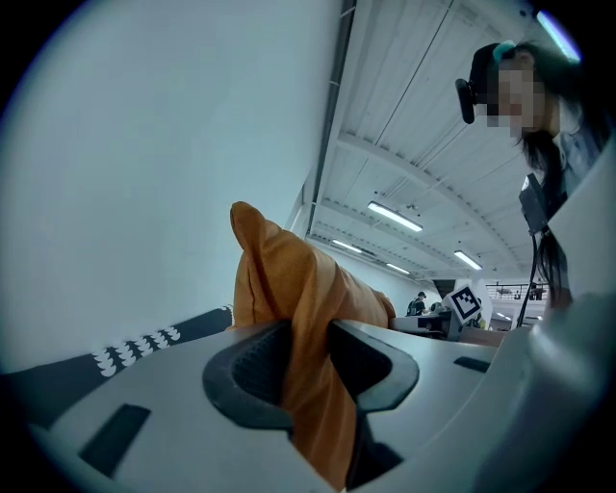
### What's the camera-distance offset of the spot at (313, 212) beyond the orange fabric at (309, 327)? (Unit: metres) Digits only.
4.12

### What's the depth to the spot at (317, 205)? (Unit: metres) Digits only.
3.50

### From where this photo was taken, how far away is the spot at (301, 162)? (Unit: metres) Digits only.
1.33

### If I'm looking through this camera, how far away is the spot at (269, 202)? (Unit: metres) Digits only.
0.96

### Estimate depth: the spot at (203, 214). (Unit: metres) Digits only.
0.42

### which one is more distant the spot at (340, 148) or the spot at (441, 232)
spot at (441, 232)

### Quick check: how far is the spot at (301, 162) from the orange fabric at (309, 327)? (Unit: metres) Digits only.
1.54

